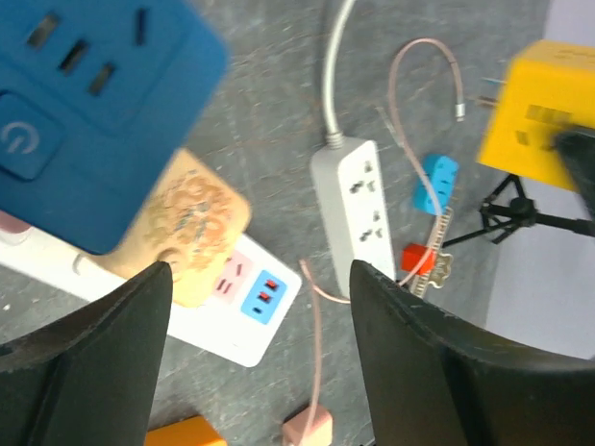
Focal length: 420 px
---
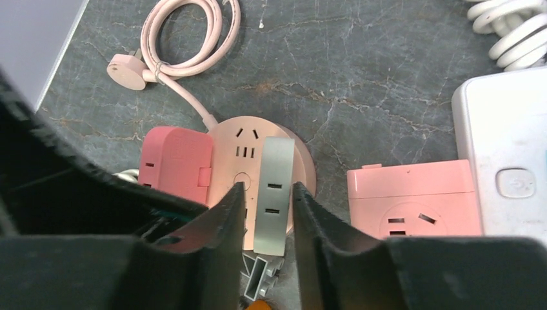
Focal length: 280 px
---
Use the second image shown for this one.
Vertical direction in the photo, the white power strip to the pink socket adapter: down.
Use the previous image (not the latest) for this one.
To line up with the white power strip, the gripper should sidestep right.
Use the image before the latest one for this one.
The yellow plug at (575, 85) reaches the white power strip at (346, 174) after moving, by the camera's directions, 3 inches to the left, 1 inch down and 5 inches forward.
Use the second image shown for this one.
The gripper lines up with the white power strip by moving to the right.
